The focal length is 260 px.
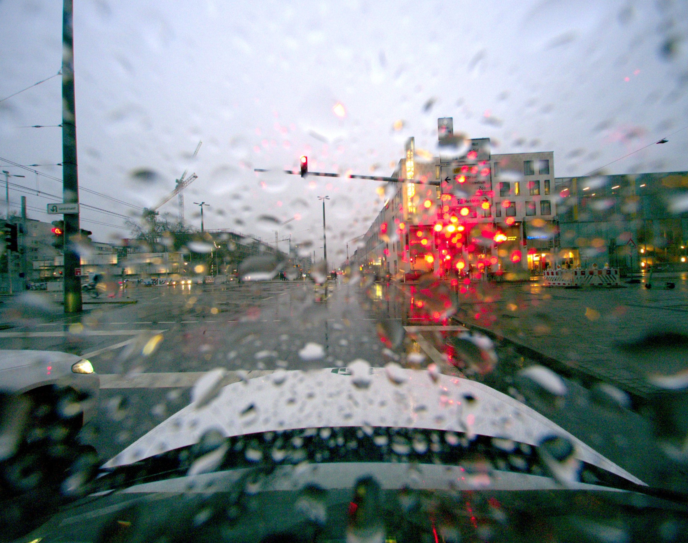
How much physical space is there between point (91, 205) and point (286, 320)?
32.0 ft

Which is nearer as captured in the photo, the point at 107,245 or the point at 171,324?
the point at 171,324

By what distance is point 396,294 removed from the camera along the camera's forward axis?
56.0 metres

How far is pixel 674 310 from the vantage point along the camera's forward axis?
706 centimetres

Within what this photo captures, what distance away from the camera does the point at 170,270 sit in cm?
6746

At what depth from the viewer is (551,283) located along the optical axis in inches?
658

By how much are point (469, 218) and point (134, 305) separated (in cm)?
4628

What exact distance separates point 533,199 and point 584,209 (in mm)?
52873

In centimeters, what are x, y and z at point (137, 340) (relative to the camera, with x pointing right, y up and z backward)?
(-483, -159, -588)

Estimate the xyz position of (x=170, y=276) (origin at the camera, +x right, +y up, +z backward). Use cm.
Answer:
(-4676, -171, -6758)

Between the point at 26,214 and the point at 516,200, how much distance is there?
722 inches

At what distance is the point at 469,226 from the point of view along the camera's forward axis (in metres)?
47.5

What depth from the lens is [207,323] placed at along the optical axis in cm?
764

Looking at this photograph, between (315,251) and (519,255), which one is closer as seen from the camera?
(315,251)

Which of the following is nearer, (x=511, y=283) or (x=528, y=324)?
(x=528, y=324)

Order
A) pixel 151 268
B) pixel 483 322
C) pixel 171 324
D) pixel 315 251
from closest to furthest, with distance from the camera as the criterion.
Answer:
pixel 483 322 < pixel 171 324 < pixel 315 251 < pixel 151 268

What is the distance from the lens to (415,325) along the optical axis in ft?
22.8

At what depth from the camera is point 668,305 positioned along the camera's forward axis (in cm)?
797

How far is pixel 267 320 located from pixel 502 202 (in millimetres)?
9793

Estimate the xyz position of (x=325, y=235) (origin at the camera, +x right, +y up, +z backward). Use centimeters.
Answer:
(-410, 615, -4607)

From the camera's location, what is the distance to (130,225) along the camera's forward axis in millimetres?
11277

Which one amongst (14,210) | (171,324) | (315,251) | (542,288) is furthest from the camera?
(315,251)

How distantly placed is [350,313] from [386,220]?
54463 mm
